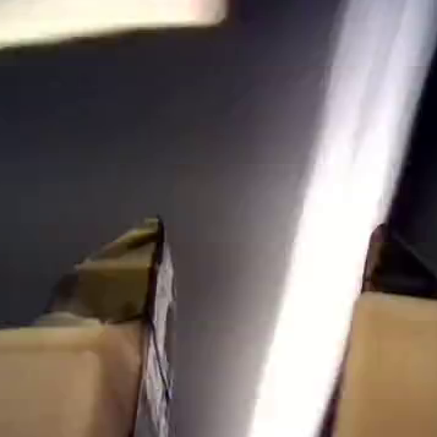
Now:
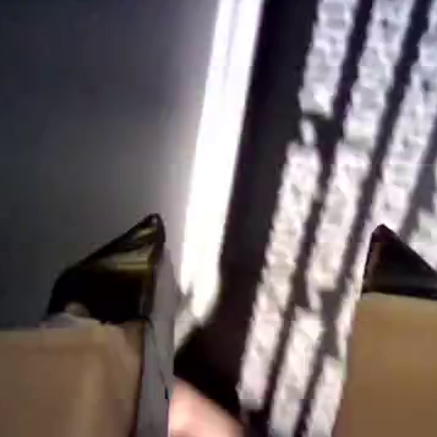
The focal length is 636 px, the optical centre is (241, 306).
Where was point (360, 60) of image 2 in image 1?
out of view
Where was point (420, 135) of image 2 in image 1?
out of view
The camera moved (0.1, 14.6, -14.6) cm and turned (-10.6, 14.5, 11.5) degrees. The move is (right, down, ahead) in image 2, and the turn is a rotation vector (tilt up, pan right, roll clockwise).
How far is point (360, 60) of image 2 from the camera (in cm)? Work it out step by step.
Same point in image 1: out of view, so can't triangulate
Estimated depth ≈ 52.4 cm
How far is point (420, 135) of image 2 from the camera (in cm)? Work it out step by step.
Same point in image 1: out of view, so can't triangulate
Estimated depth ≈ 54.1 cm
